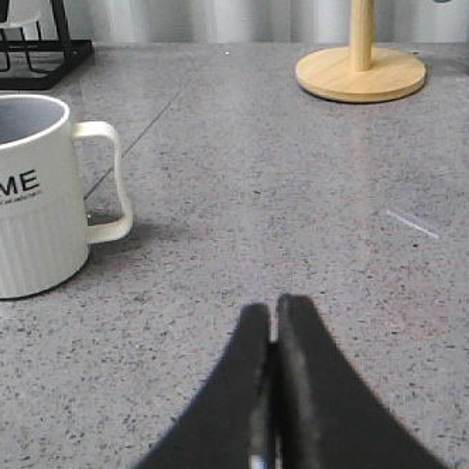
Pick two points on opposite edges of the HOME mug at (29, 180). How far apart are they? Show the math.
Real span ≈ 11.5 cm
Opposite edges: (0, 97), (64, 280)
Span in pixels = sqrt((64 - 0)^2 + (280 - 97)^2) = 194 px
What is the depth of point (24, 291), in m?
0.397
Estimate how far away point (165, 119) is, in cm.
63.0
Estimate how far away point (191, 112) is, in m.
0.640
